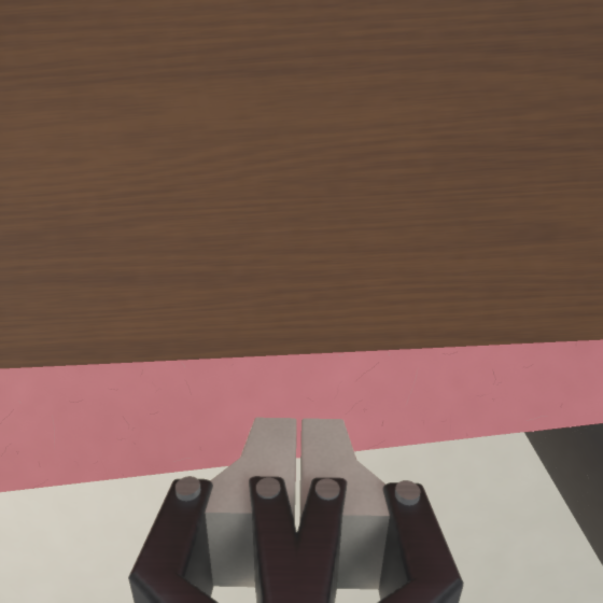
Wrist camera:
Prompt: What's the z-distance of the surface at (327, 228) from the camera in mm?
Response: 182 millimetres.

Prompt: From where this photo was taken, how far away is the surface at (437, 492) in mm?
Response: 1539 millimetres.

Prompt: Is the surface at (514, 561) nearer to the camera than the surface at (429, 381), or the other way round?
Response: The surface at (429, 381).

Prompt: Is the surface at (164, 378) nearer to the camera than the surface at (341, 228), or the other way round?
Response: The surface at (341, 228).

